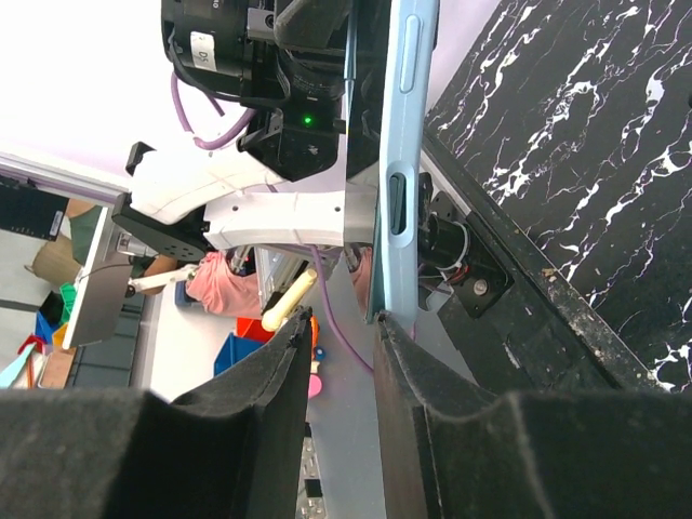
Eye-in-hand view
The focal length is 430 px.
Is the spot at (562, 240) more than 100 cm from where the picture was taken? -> No
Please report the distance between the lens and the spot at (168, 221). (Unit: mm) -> 459 mm
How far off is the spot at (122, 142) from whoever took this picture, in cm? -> 66.7 cm
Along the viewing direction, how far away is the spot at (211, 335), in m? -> 2.758 m
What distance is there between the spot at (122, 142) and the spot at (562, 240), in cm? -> 64.5 cm
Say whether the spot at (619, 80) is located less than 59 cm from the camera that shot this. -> Yes
